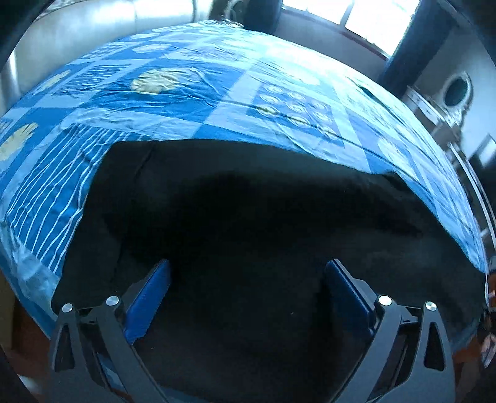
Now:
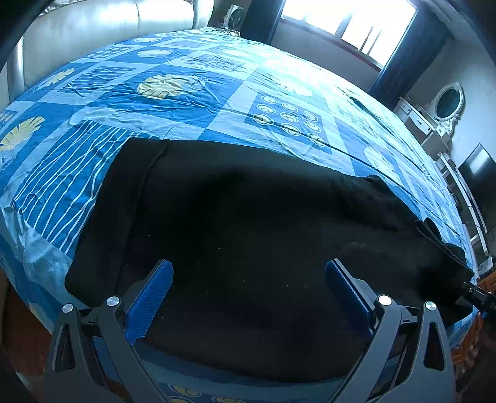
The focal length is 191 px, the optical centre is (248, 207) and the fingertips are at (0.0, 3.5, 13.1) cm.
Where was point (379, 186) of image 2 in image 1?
[398, 185]
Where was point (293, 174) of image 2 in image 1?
[301, 174]
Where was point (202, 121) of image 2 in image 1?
[199, 115]
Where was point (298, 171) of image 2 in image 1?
[307, 170]
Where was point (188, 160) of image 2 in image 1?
[178, 162]
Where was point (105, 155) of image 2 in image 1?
[93, 160]
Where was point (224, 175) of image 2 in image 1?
[218, 176]
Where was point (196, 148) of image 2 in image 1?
[185, 148]
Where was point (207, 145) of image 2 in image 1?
[197, 145]
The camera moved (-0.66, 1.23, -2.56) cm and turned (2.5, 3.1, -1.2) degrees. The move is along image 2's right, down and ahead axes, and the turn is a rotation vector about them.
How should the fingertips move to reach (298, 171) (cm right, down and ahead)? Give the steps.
In image 1: (307, 170)
Lens distortion: small
With the camera's turn undone = (307, 170) rotated by (-2.5, -3.1, 1.2) degrees = (296, 180)
Disparity in y = 180 - 171 = 9 px, too small to triangulate
Estimated depth: about 16.7 cm
Right of the camera: about 4.5 cm
Down from the camera: about -3.3 cm
Offset = (right, down, depth) - fingertips = (4.5, -3.3, 16.7) - (0.0, 3.5, 13.1) = (4.5, -6.8, 3.6) cm
Would the fingertips close on that exact spot? no
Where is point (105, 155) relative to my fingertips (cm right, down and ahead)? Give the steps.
In image 1: (93, 160)
Lens distortion: too large to triangulate
Estimated depth: about 15.6 cm
Right of the camera: about -15.3 cm
Down from the camera: about -5.6 cm
Offset = (right, down, depth) - fingertips = (-15.3, -5.6, 15.6) - (0.0, 3.5, 13.1) = (-15.3, -9.1, 2.5) cm
Would the fingertips close on that exact spot? no
